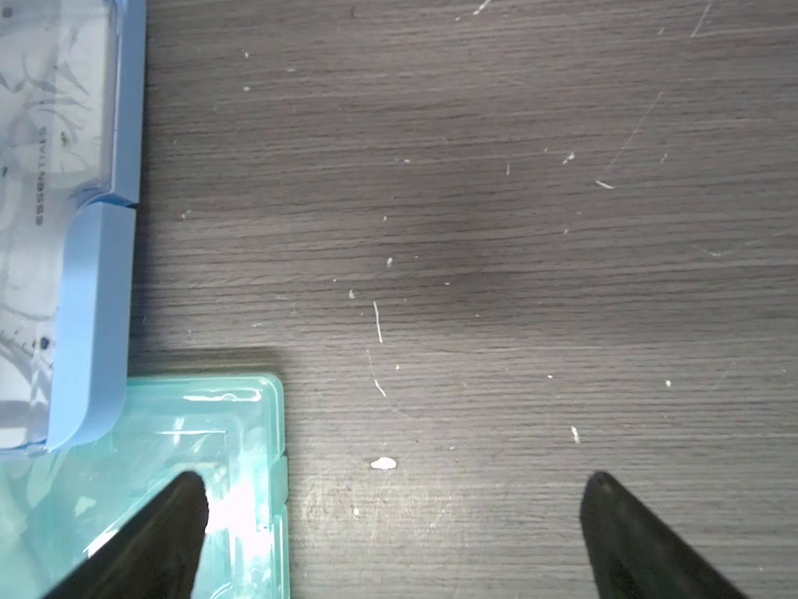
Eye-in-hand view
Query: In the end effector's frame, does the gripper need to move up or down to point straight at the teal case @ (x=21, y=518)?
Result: Down.
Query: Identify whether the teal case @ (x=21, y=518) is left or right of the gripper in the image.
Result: Left.
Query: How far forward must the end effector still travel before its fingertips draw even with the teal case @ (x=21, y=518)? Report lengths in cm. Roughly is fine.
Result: 6 cm.
